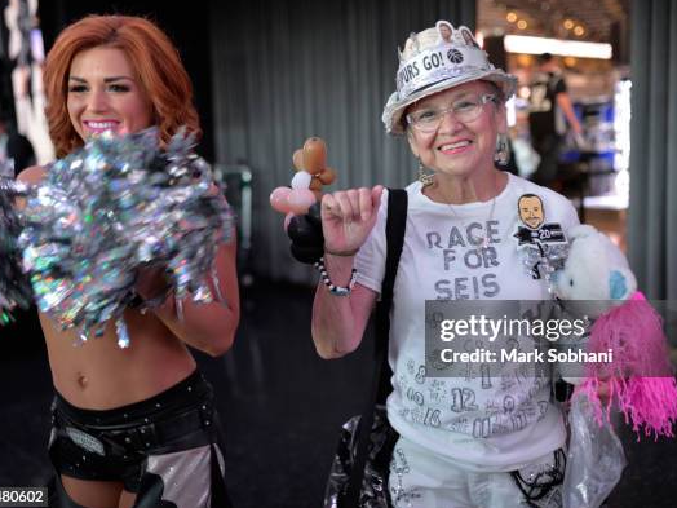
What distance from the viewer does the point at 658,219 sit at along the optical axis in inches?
157

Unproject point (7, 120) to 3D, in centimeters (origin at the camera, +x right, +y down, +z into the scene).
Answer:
(-314, -126, 652)

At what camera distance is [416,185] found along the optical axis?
129 centimetres

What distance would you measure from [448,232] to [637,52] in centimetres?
338

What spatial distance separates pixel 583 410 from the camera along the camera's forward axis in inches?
45.9

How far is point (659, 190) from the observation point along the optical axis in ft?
13.0

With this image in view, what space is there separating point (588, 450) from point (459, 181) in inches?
20.4

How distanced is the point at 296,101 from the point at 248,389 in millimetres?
3346

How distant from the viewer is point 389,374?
127 centimetres

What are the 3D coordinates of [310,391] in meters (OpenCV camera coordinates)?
(-0.15, 0.76, 3.77)

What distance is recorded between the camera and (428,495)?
1173 millimetres

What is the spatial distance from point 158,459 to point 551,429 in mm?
703

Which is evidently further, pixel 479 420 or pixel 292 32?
pixel 292 32

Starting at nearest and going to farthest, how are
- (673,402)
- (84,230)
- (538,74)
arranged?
(84,230)
(673,402)
(538,74)

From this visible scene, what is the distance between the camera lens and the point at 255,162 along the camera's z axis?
22.8ft

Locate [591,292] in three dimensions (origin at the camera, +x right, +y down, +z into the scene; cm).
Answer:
(38, 6, 102)

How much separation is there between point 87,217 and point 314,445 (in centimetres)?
235

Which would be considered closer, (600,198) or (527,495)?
(527,495)

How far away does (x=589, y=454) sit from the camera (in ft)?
3.83

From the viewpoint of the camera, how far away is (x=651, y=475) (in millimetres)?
2617

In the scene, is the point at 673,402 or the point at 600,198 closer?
the point at 673,402

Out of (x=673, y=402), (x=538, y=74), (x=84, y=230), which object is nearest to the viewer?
(x=84, y=230)

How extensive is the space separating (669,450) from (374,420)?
208 centimetres
